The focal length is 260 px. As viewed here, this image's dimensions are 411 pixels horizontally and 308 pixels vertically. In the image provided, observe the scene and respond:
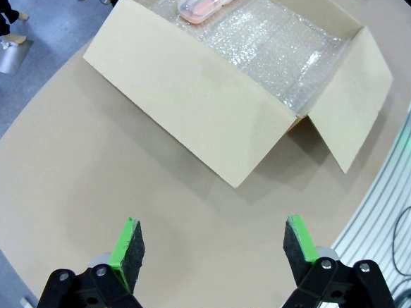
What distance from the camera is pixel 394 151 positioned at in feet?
1.84

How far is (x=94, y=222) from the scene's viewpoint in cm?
38.2

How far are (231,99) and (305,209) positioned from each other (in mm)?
218

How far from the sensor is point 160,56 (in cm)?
35.1

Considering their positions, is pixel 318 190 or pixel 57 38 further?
pixel 57 38

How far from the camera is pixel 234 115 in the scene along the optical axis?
33.6 cm

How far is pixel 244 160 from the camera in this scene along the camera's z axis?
0.34 m

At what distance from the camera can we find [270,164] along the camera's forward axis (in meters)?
0.41

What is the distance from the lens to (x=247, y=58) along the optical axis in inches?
16.84

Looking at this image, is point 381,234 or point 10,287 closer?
point 381,234

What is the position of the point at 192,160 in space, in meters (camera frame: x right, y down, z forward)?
(-0.021, 0.011, 0.406)

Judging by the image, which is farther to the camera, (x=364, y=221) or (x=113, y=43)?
(x=364, y=221)

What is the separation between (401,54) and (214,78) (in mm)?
517

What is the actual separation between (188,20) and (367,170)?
437mm

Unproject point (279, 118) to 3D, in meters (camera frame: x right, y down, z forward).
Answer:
(0.096, -0.046, 0.320)

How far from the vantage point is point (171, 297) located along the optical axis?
0.36 metres

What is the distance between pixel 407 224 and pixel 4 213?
0.96 m

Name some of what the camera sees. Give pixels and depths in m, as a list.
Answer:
- box [189, 99]: 0.349 m
